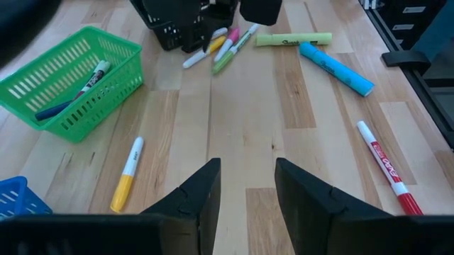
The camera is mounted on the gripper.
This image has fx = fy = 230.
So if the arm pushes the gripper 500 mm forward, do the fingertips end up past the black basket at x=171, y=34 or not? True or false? True
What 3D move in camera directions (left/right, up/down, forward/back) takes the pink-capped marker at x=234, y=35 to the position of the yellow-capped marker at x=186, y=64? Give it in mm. Left by 72 mm; down by 53 mm; back by 25 mm
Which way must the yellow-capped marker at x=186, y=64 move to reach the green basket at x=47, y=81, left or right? Left
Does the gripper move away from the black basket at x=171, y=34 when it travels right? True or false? True
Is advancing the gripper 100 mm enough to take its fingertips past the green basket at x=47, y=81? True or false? False
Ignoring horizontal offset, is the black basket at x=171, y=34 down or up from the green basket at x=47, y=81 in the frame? Up
